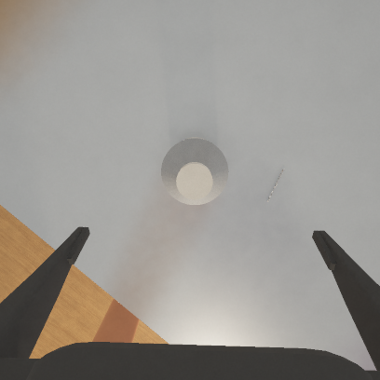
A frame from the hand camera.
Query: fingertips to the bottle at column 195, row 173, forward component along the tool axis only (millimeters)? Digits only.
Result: 99
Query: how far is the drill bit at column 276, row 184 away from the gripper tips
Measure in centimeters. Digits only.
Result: 30.5
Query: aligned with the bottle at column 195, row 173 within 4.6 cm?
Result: Yes.
